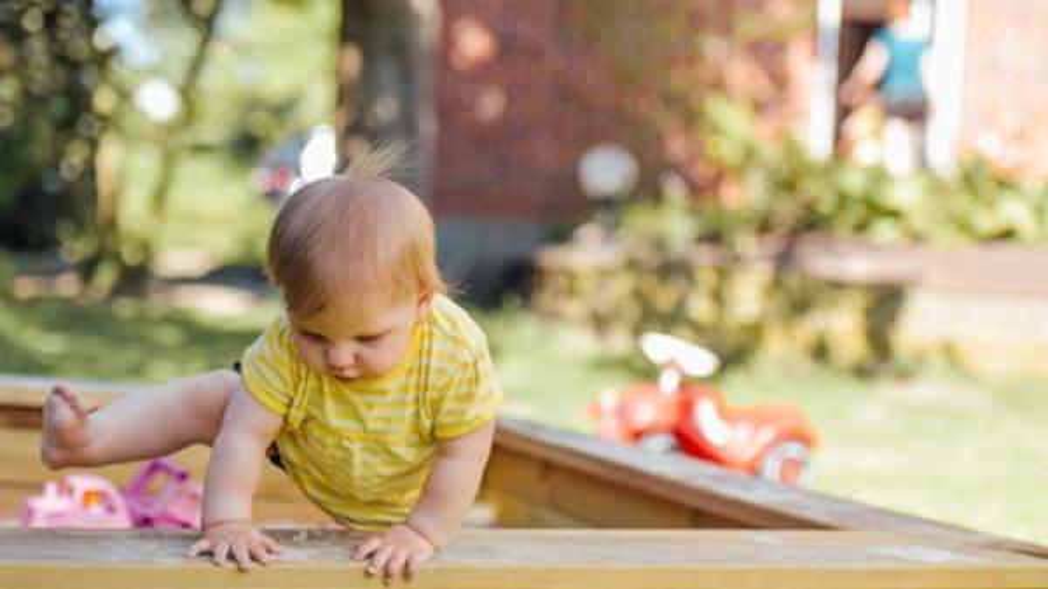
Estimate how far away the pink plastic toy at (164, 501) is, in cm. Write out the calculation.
Edges: (122, 493), (202, 493)
Physical span ~ 15.9 cm
Span in the image = 202 - 122 = 80 px
Focal length ~ 1760 px
Distance = focal length * physical span / span in the image = 1760 * 15.9 / 80 = 349.8 cm
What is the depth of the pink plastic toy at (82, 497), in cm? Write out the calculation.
Edges: (20, 514), (130, 514)
Physical span ~ 22.1 cm
Span in the image = 130 - 20 = 110 px
Distance = focal length * physical span / span in the image = 1760 * 22.1 / 110 = 353.6 cm
